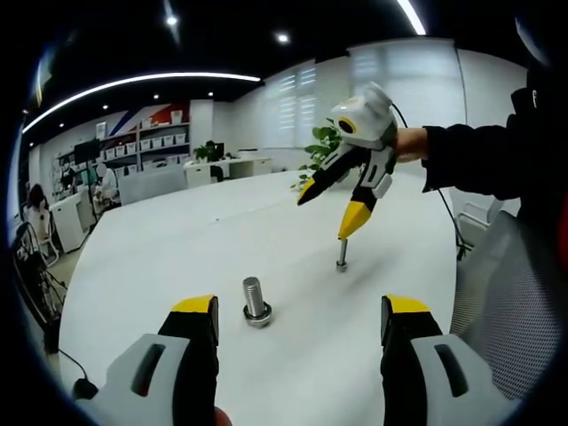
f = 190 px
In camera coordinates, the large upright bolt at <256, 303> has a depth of 19 cm.
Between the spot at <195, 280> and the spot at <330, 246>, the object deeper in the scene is the spot at <330, 246>.
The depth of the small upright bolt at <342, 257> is 30 cm.
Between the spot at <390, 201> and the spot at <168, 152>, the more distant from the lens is the spot at <168, 152>.
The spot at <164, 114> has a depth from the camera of 349 cm.
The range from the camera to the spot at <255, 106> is 392 cm.
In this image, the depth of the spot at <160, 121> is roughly 347 cm.
